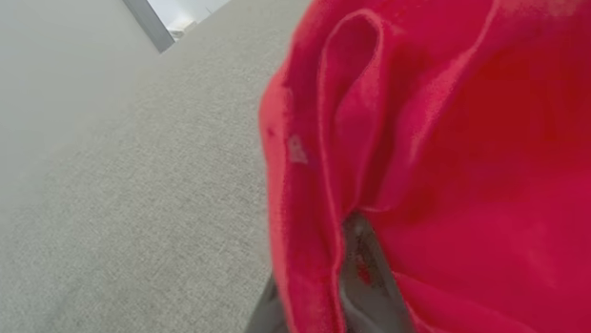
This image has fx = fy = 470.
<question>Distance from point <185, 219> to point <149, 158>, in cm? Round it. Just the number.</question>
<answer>8</answer>
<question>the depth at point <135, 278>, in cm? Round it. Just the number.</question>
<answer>24</answer>
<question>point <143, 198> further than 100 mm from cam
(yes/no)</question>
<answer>Yes.</answer>
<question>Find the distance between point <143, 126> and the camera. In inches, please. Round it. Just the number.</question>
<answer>15</answer>
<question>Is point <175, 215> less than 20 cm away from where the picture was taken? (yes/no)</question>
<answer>No.</answer>
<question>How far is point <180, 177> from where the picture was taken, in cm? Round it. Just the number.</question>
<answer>29</answer>
